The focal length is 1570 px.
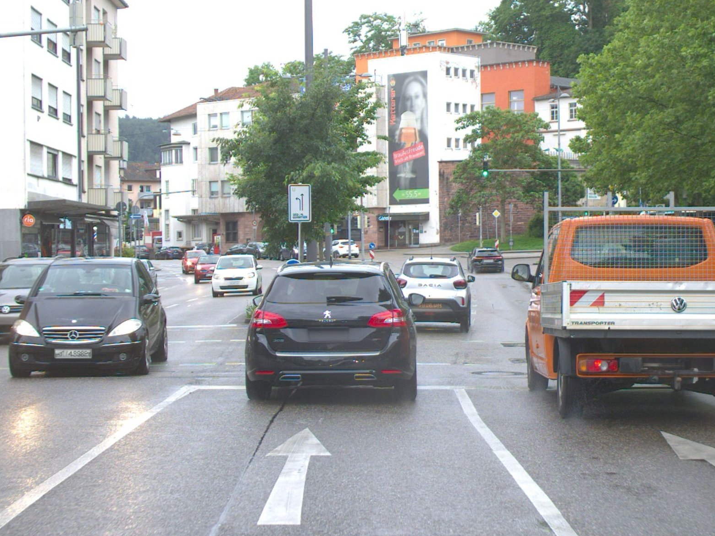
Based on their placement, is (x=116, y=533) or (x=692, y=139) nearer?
(x=116, y=533)

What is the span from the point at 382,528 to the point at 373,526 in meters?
0.16

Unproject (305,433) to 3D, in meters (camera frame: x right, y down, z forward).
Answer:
(-0.43, 1.37, 13.09)

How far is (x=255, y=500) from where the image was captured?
31.1ft

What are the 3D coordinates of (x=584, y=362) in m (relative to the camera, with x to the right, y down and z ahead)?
(1.95, 0.81, 13.42)

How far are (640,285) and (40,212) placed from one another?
186ft

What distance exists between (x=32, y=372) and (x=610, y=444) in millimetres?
10877

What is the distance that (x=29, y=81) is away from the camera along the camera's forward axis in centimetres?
6661

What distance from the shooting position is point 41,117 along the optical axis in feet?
220

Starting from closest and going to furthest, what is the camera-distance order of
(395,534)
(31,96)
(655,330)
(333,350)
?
(395,534) → (655,330) → (333,350) → (31,96)

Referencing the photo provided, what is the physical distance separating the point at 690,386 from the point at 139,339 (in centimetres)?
893

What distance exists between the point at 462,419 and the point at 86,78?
6615cm

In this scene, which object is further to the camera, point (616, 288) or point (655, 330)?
point (616, 288)

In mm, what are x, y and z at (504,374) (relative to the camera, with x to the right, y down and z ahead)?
(1950, 1412, 20884)

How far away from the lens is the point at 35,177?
66.7 meters

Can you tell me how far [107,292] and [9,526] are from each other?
13.4 meters

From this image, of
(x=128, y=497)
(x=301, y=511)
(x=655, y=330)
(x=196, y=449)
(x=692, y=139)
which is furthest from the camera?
(x=692, y=139)

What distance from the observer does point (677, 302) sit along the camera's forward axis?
42.6ft

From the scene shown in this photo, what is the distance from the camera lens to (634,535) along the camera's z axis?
8.51 metres

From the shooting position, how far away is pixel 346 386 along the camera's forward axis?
15.2 meters

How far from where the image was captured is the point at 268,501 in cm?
950

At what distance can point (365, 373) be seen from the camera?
15061 millimetres

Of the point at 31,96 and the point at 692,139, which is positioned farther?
the point at 31,96
